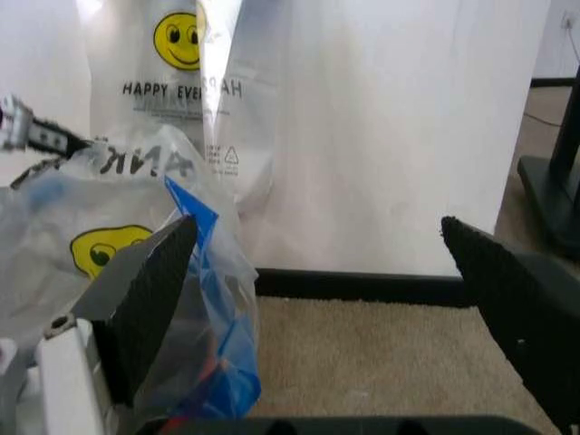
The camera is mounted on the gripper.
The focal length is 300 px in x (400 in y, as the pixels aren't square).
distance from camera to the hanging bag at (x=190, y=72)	0.456 m.
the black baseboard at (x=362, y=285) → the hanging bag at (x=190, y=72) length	0.428 m.
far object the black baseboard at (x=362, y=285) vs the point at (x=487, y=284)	The black baseboard at (x=362, y=285).
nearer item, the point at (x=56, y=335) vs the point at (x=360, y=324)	The point at (x=56, y=335).
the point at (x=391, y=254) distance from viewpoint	0.565 m.
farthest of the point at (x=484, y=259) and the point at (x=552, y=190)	The point at (x=552, y=190).
